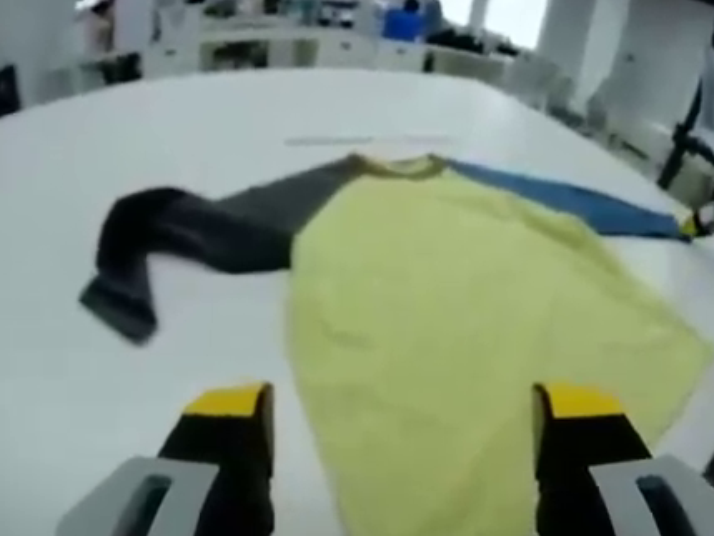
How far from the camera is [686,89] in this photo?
2.37m

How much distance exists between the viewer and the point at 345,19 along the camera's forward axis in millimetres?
4523

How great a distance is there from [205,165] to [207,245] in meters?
0.19

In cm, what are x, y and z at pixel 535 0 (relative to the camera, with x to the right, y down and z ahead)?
(245.7, -382.6, 351.8)

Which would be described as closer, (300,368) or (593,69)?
(300,368)

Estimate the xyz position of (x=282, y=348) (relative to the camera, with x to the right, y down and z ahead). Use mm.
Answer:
(-49, 53, 224)

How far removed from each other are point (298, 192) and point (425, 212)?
0.13 m

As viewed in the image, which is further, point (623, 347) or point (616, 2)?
point (616, 2)

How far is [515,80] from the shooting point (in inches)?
83.16

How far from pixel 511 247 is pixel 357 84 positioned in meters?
0.67

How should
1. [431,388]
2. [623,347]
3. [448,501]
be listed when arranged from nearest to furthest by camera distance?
[448,501] → [431,388] → [623,347]

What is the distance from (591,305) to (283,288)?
10.50 inches

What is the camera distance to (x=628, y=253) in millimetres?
342

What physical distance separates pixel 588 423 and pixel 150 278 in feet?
0.96

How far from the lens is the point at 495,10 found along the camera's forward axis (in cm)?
426.3

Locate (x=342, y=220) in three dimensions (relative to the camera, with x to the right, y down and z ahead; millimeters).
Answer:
(-14, -44, 331)

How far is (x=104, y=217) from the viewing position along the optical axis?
31.0 cm

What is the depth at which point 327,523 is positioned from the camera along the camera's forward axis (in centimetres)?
14.3

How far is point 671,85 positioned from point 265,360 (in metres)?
4.98

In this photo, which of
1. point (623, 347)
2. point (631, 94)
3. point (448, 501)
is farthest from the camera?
point (631, 94)

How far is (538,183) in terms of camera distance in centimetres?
44.7

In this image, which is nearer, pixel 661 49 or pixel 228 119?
pixel 228 119

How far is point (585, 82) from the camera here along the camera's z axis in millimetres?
3104
